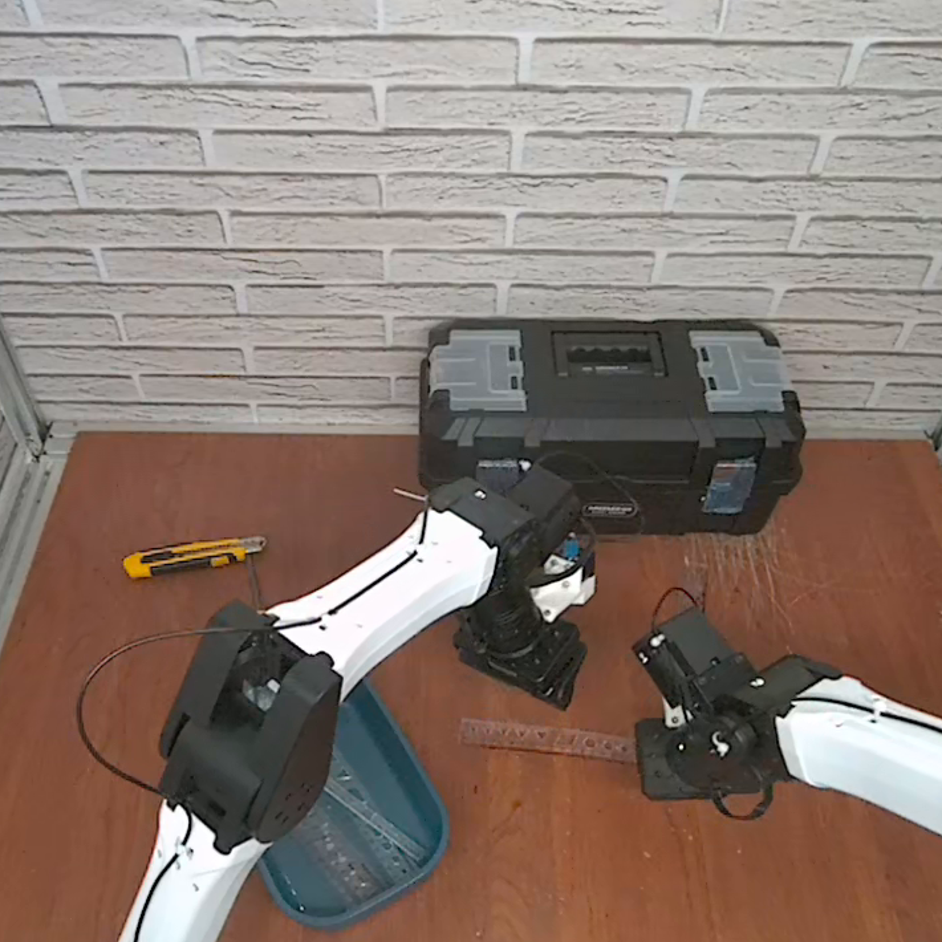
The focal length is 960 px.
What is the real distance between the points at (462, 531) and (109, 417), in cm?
73.6
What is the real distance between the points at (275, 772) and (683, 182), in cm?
75.6
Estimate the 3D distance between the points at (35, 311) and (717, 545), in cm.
84.7
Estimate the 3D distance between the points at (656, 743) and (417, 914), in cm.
26.3
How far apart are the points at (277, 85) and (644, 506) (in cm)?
57.5
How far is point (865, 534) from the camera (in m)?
1.133
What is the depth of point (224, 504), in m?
1.157
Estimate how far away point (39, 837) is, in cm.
90.2
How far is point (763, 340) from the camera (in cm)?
108.2
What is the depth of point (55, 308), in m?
1.128
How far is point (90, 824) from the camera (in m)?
0.905
